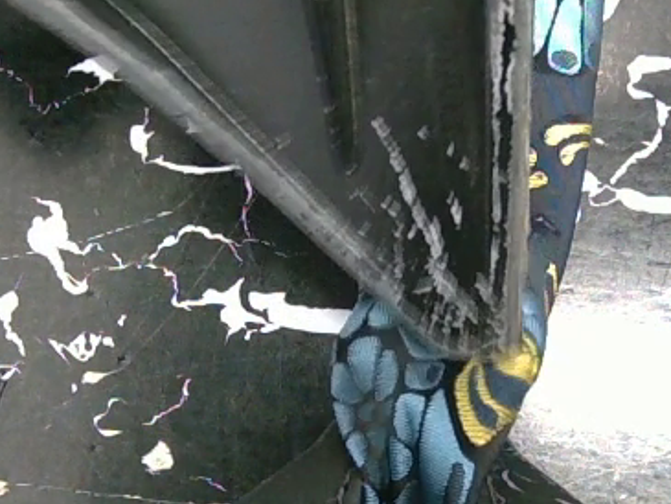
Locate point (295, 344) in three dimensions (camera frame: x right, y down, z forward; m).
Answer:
(-0.009, 0.020, 0.158)

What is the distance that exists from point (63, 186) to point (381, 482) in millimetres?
111

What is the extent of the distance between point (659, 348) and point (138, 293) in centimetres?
11.5

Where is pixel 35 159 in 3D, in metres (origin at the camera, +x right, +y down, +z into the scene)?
(-0.067, -0.021, 0.177)

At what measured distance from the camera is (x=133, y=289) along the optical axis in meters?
0.17

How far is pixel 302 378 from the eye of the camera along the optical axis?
156mm

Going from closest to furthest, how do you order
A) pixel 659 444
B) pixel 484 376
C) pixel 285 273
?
pixel 484 376
pixel 659 444
pixel 285 273

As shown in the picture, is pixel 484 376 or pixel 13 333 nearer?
pixel 484 376

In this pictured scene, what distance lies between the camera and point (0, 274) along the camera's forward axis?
0.17 metres

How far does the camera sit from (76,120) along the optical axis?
0.581 ft

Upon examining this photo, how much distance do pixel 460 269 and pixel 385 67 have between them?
30 millimetres

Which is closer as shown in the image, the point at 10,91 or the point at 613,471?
the point at 613,471

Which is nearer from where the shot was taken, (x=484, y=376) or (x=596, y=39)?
(x=484, y=376)

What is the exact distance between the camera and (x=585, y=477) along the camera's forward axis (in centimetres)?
14.2

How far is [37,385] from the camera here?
165mm

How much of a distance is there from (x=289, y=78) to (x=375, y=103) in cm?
1.2

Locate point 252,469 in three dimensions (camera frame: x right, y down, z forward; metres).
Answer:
(-0.018, 0.047, 0.153)

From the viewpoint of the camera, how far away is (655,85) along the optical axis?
0.16 meters

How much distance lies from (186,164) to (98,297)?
35 millimetres

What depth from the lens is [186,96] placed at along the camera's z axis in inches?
4.19

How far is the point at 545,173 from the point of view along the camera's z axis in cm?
14.9

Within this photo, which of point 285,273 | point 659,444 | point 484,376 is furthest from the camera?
point 285,273
